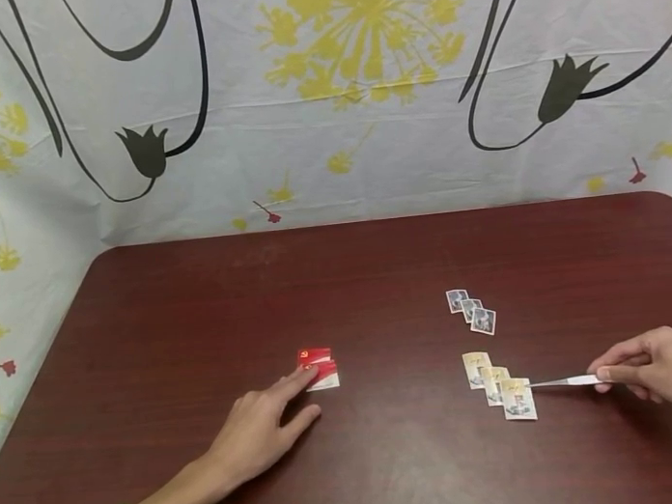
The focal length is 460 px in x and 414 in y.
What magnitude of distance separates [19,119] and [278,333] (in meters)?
0.481

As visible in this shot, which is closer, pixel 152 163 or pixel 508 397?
pixel 508 397

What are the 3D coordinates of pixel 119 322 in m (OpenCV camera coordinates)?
(-0.339, 0.121, 0.722)

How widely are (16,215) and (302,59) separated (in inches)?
19.07

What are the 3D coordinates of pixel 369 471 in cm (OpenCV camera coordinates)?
(3.7, 26.9, 53.5)

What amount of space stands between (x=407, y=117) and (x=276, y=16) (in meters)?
0.231

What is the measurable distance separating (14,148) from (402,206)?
579 mm

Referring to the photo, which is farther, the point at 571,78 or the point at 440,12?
the point at 571,78

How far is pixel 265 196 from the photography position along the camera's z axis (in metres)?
0.750

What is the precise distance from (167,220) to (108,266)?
5.96 inches

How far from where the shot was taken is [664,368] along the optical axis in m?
0.465

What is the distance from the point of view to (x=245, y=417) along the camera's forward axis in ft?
1.708

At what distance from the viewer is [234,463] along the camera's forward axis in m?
0.490

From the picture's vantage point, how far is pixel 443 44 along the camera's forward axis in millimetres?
549

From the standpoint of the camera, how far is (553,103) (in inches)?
25.12

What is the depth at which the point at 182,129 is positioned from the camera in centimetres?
63.9

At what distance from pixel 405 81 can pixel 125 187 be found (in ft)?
1.510

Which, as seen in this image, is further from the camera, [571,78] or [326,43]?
[571,78]

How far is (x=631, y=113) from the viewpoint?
25.52 inches

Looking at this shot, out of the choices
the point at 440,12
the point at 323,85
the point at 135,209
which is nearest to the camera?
the point at 440,12

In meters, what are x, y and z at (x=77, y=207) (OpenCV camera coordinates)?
(-0.422, -0.081, 0.735)

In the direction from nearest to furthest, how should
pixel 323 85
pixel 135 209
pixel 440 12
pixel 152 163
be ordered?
pixel 440 12
pixel 323 85
pixel 152 163
pixel 135 209

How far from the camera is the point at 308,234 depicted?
816 mm
